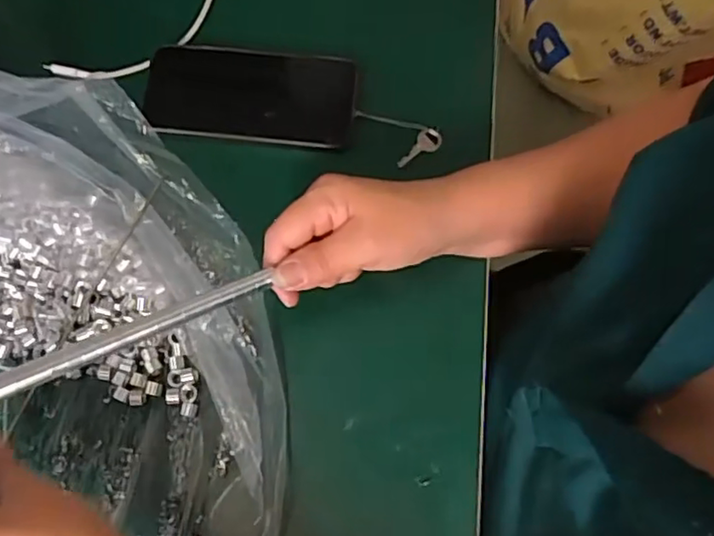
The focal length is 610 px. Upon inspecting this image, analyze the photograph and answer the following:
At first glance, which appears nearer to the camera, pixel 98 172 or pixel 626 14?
pixel 98 172

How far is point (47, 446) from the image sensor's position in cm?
38.0

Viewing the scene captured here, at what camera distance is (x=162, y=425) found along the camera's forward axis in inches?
15.21

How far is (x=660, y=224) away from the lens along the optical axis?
26.5 centimetres

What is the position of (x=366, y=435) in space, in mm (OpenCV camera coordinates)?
(4, 109, 394)

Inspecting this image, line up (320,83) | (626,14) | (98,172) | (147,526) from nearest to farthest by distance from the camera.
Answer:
(147,526) → (98,172) → (320,83) → (626,14)

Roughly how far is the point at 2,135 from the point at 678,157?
0.407 meters

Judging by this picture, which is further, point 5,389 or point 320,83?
point 320,83

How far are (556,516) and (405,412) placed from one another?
0.163 metres

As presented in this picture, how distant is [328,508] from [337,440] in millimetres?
41

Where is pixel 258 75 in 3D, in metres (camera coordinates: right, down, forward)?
(-0.078, -0.145, 0.467)

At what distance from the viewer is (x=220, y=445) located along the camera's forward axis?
14.99 inches

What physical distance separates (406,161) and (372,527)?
0.835ft

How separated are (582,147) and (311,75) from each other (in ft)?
0.653

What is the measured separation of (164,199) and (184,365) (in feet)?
0.395

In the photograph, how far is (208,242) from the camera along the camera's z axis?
0.421 m

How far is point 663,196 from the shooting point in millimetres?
270

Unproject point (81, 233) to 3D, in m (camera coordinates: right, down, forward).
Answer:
(-0.196, -0.024, 0.410)

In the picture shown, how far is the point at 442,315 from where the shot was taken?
1.400ft

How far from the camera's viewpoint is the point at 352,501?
376 mm

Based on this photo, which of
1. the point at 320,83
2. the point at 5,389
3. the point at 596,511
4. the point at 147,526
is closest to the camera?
the point at 596,511

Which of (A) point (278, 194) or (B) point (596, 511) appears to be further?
(A) point (278, 194)

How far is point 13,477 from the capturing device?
0.302m
